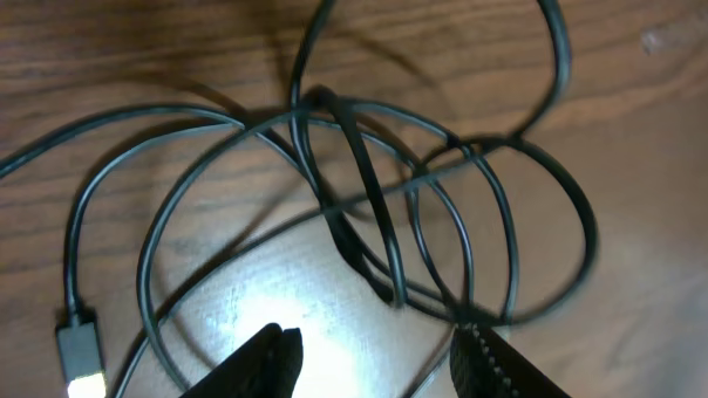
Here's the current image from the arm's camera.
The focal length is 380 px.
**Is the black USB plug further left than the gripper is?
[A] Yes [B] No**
[A]

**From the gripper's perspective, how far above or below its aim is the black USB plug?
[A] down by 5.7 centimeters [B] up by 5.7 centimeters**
[A]

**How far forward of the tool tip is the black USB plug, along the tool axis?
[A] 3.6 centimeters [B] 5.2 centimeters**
[B]

